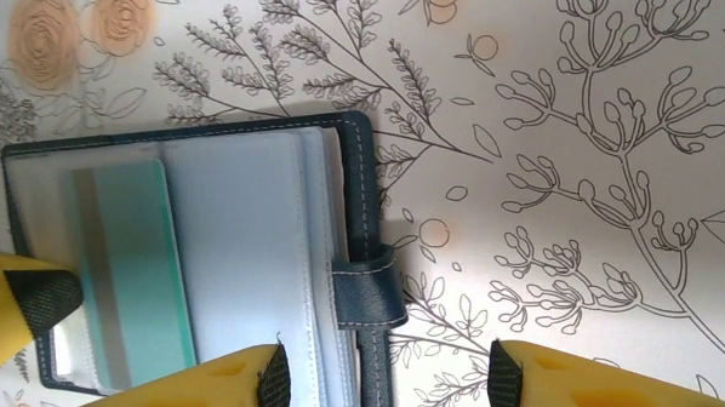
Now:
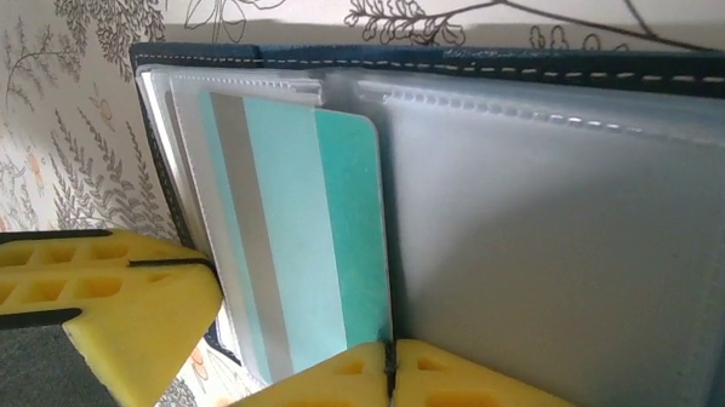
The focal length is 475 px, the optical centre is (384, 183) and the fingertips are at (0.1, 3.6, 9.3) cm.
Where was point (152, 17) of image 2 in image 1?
[25, 129]
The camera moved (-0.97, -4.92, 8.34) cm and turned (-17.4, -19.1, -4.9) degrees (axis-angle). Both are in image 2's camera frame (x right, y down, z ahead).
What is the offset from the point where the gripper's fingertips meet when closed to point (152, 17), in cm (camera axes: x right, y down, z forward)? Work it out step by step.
Same point in image 1: (25, 129)
Lens distortion: small
Corrected for the turn = (25, 129) rotated by (17.4, 19.1, 4.9) degrees = (223, -28)
Disparity in x = 223 - 152 = 71 px
Pixels from centre = 223 - 384 = -161 px
Depth = (focal length · move right - pixels from centre · move ahead) / disparity = (475 · (-0.97) - (-161) · 8.34) / 71 = (-460.75 - (-1342.74)) / 71 = 881.99 / 71 = 12.4 cm
Right of the camera = (x - centre x) · depth / focal length = (152 - 384) · 12.4 / 475 = -6.1 cm
Down from the camera = (y - centre y) · depth / focal length = (17 - 183) · 12.4 / 475 = -4.3 cm
Offset = (right, down, depth) - fingertips = (-6.1, -4.3, 12.4) - (0.1, 3.6, 9.3) = (-6.2, -7.9, 3.1) cm
If I closed now, would that point be between the fingertips? no
